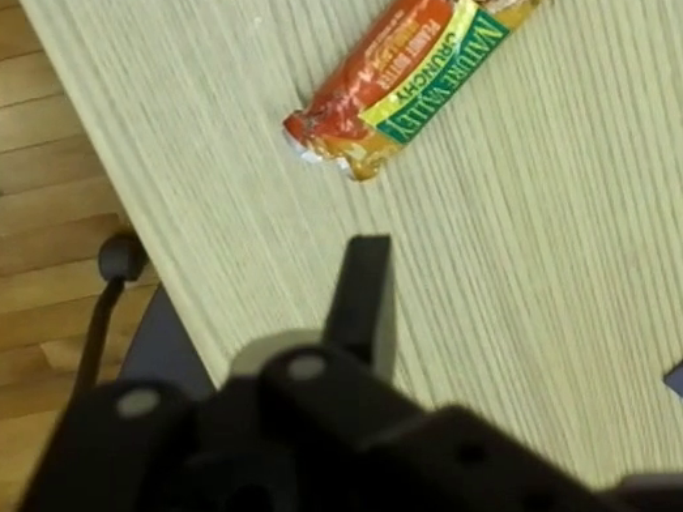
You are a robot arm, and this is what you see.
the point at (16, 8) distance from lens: 123.2 cm.
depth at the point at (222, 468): 11.7 cm.
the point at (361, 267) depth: 14.5 cm.
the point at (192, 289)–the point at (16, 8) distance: 88.9 cm.
